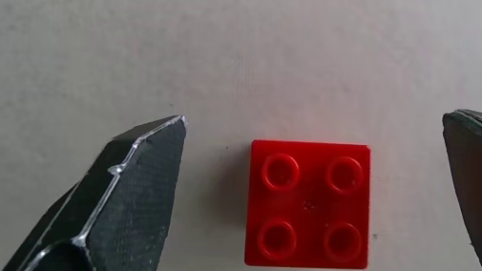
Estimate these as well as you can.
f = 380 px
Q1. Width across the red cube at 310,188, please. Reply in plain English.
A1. It's about 32 millimetres across.

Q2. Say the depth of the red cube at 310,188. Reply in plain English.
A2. About 98 millimetres.

